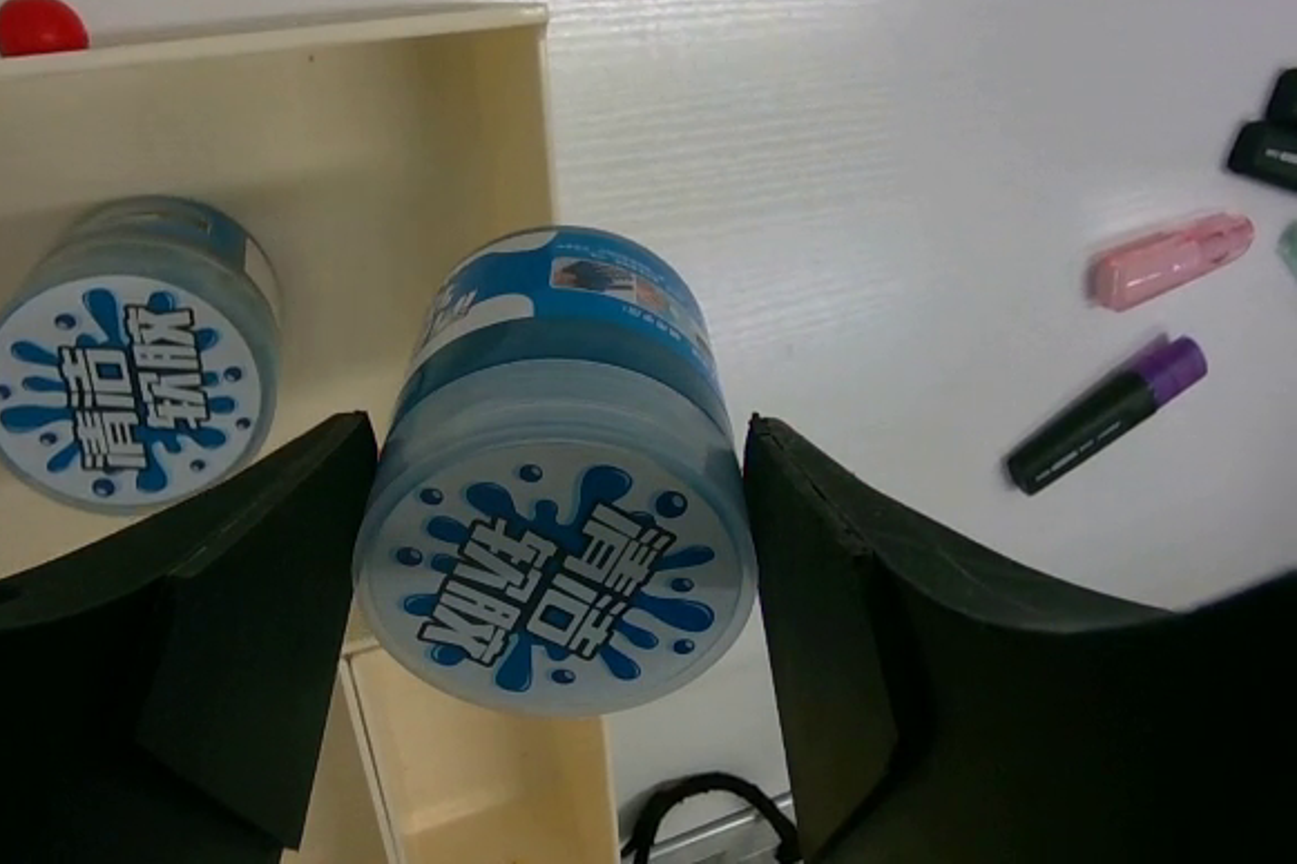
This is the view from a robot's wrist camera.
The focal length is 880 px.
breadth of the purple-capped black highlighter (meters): 0.024
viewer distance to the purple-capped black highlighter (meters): 0.407
